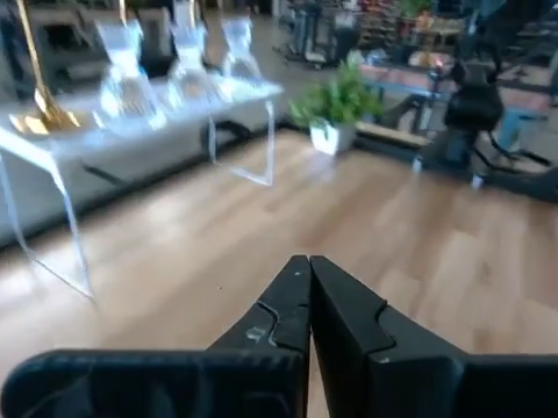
How far back from the lens is the point at (x=92, y=44) (centimeters)? A rough figure will do. Answer in JSON. -> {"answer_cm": 319}
What's the camera's distance to the point at (x=227, y=309) (centimeters)? A rough figure will do. Answer in JSON. -> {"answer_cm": 39}
Relative to the camera, is the point at (x=264, y=304) nearer than the point at (x=301, y=159)? Answer in JSON. -> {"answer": true}
